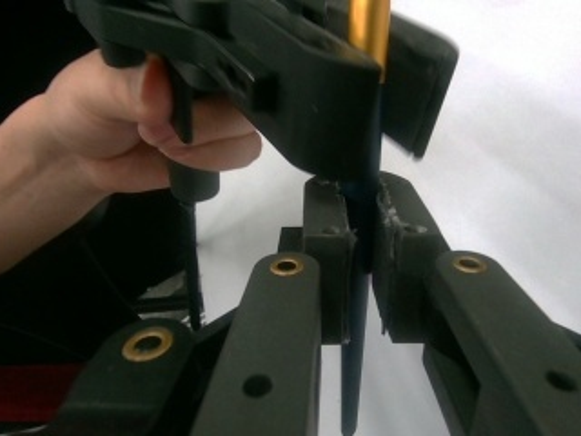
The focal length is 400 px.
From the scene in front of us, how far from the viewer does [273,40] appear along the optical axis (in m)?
0.07

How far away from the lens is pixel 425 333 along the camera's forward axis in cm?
7.8

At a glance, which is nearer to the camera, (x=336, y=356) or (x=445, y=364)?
(x=445, y=364)

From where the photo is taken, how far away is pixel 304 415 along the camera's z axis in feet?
0.14

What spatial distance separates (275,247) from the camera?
0.27 m

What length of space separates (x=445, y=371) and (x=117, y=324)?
0.42 m

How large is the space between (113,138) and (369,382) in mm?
162

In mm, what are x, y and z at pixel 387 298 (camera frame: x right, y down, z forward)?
(21, 17, 82)

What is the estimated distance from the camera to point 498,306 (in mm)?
60

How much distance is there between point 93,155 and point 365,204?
0.16 m

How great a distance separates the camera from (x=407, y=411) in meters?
0.15

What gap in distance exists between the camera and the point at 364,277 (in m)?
0.11

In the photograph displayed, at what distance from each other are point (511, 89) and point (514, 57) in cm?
3.3

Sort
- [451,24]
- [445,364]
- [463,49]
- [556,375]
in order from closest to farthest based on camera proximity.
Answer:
[556,375], [445,364], [463,49], [451,24]

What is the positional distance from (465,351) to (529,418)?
0.70 inches

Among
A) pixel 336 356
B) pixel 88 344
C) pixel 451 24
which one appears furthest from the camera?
pixel 88 344

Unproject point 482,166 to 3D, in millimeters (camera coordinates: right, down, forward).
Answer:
(105, -28, 206)

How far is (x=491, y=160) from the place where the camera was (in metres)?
0.20

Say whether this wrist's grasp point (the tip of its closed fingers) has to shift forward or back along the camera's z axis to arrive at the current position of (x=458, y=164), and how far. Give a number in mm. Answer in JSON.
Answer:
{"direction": "forward", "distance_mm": 107}

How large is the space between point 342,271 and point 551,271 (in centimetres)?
11.9

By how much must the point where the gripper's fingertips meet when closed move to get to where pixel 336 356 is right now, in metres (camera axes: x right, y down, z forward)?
(0.004, 0.061, 0.080)

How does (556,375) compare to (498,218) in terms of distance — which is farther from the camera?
(498,218)

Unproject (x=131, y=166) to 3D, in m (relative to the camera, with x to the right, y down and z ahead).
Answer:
(-0.082, -0.027, 0.213)

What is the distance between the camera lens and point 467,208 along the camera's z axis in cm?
19.5

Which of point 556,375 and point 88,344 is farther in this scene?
point 88,344

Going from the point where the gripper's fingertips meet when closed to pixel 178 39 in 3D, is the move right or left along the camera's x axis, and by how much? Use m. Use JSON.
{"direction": "left", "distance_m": 0.042}

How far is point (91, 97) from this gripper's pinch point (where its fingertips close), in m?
0.13
